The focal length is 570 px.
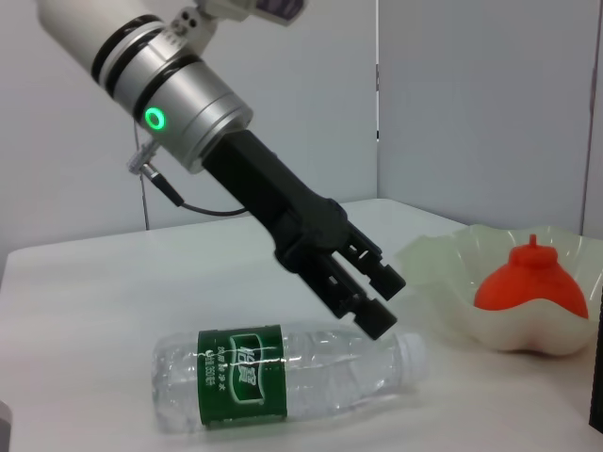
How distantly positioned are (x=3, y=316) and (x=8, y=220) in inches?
10.95

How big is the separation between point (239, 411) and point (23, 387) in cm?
19.4

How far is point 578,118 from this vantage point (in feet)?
2.123

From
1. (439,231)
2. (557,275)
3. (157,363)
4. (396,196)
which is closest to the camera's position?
(157,363)

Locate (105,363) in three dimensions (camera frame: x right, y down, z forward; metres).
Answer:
(-0.167, 0.112, 0.474)

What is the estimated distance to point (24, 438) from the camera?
37.7 cm

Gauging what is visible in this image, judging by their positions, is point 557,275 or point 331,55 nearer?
point 557,275

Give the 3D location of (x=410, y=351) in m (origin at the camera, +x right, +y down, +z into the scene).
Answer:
(0.072, 0.088, 0.405)

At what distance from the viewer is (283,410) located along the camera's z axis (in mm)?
367

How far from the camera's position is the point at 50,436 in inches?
14.89

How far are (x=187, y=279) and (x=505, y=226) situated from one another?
42.7cm

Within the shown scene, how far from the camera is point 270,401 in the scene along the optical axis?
36.0 cm

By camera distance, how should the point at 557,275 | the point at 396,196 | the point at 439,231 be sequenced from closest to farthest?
the point at 557,275, the point at 439,231, the point at 396,196

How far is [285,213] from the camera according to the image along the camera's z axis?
1.166 ft

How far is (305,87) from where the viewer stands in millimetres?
936

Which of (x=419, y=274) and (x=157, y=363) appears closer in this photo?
(x=157, y=363)

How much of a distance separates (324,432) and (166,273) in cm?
37.8

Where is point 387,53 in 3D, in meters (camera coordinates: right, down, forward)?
(0.131, -0.286, 0.941)

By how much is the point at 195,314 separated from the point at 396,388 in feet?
0.764

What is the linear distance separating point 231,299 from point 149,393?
18.3cm

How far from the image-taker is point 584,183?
65.4 centimetres

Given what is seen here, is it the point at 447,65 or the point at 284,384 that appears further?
the point at 447,65

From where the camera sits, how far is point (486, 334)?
0.446 meters
